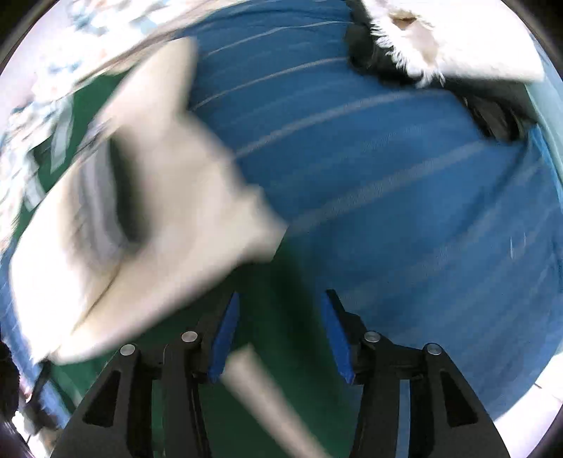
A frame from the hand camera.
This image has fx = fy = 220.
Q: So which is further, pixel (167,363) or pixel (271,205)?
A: pixel (271,205)
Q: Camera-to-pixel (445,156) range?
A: 12 cm
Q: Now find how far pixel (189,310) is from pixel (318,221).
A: 9 cm
